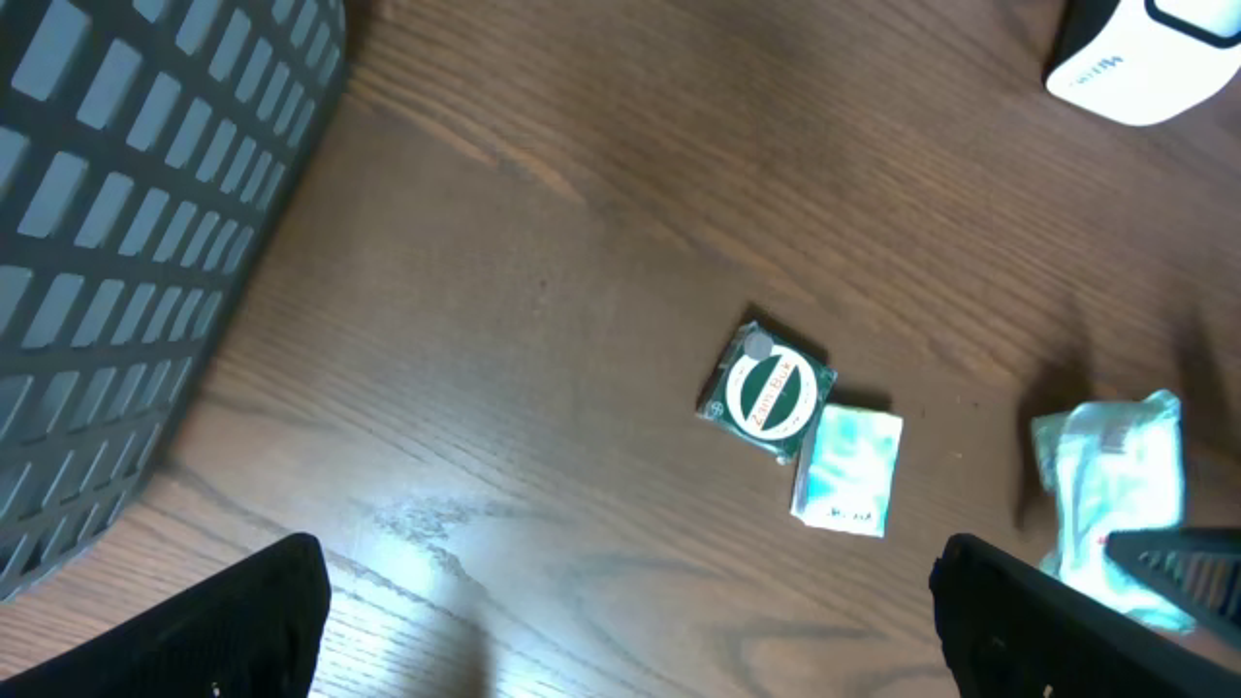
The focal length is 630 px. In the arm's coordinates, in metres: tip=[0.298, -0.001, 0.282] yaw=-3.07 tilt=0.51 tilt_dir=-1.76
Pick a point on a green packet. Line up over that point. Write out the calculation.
Green packet: at (764, 396)
Spot straight below the gripper: (554, 422)
Gap right in the picture ≈ 0.123 m
Gap up in the picture ≈ 0.016 m
Picture right, in the arm's axes = (cos(yaw), sin(yaw)) = (cos(-3.07), sin(-3.07)) = (-0.997, -0.072)
Picture up, in the arm's axes = (-sin(yaw), cos(yaw)) = (0.072, -0.997)
Move = gap right × picture right + gap up × picture up = 0.123 × (-0.997, -0.072) + 0.016 × (0.072, -0.997) = (-0.121, -0.025) m
Target = tip + move = (0.298, -0.001) + (-0.121, -0.025) = (0.177, -0.026) m
Distance to move = √((-0.121)² + (-0.025)²) = 0.124 m
Lined up to begin with (within 0.02 m)? 0.124 ≥ 0.02, so no
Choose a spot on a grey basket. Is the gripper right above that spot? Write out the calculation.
Grey basket: at (169, 95)
Spot straight below the gripper: (554, 422)
Gap right in the picture ≈ -0.137 m
Gap up in the picture ≈ 0.124 m
Picture right, in the arm's axes = (cos(yaw), sin(yaw)) = (cos(-3.07), sin(-3.07)) = (-0.997, -0.072)
Picture up, in the arm's axes = (-sin(yaw), cos(yaw)) = (0.072, -0.997)
Move = gap right × picture right + gap up × picture up = -0.137 × (-0.997, -0.072) + 0.124 × (0.072, -0.997) = (0.146, -0.114) m
Target = tip + move = (0.298, -0.001) + (0.146, -0.114) = (0.444, -0.115) m
Distance to move = √(0.146² + (-0.114)²) = 0.185 m
Lined up (within 0.02 m)? 0.185 ≥ 0.02, so no
